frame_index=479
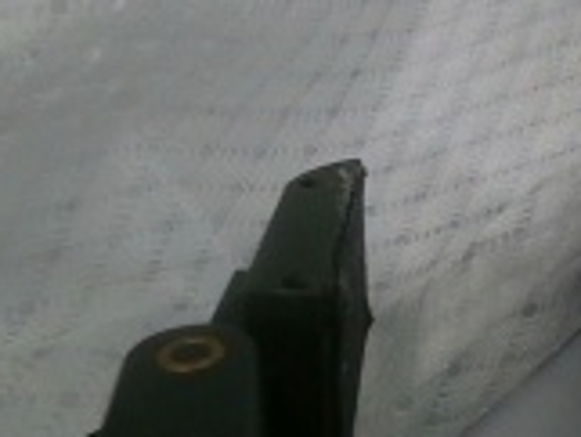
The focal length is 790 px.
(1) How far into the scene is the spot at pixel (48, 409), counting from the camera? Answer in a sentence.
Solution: The estimated depth of the spot at pixel (48, 409) from the camera is 118 millimetres.
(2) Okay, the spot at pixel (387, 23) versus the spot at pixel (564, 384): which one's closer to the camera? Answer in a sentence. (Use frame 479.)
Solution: Between the spot at pixel (387, 23) and the spot at pixel (564, 384), the one closer to the camera is the spot at pixel (564, 384).
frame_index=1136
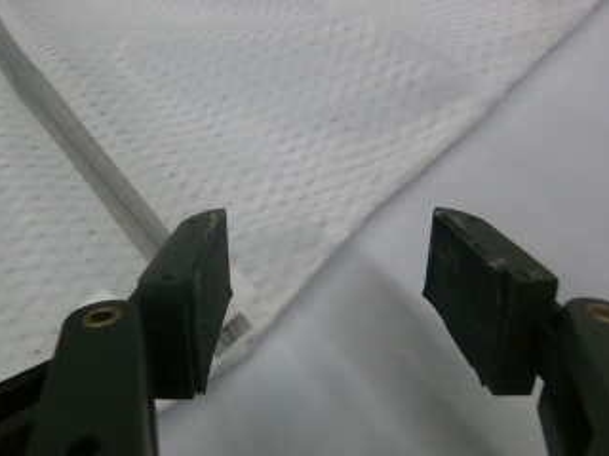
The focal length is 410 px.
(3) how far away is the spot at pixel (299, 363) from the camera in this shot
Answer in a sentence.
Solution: The estimated depth of the spot at pixel (299, 363) from the camera is 125 millimetres.
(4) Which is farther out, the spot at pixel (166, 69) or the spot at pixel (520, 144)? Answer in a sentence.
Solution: Of the two, the spot at pixel (166, 69) and the spot at pixel (520, 144), the farther is the spot at pixel (166, 69).
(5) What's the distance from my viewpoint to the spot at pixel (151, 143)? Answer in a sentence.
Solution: The z-distance from the camera to the spot at pixel (151, 143) is 175 millimetres.
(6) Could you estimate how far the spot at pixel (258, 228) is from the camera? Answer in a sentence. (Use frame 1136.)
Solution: From the lens, the spot at pixel (258, 228) is about 148 millimetres away.
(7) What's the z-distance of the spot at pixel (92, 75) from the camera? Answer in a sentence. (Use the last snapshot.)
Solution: The estimated depth of the spot at pixel (92, 75) from the camera is 200 millimetres.
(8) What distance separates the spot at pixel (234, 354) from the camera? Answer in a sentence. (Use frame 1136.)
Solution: The estimated depth of the spot at pixel (234, 354) from the camera is 129 millimetres.
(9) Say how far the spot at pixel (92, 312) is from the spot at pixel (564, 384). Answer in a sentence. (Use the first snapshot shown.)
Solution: The distance separating the spot at pixel (92, 312) and the spot at pixel (564, 384) is roughly 72 millimetres.
